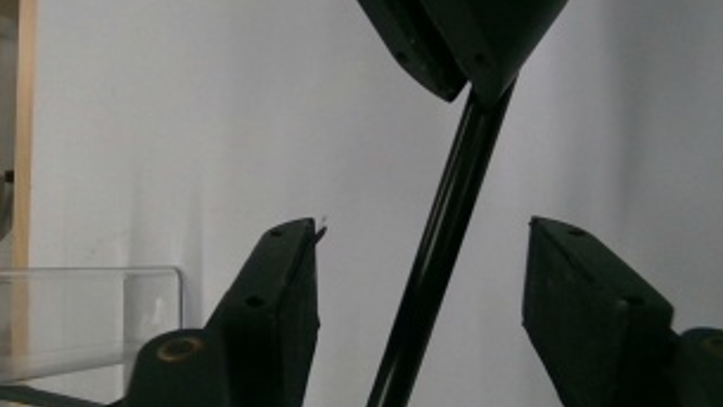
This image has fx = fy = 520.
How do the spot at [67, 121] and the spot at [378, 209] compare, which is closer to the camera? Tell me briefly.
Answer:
The spot at [378, 209], by the look of it.
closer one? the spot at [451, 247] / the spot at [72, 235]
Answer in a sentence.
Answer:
That would be the spot at [451, 247].
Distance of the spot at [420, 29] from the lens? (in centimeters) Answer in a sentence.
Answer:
The depth is 8.6 cm.
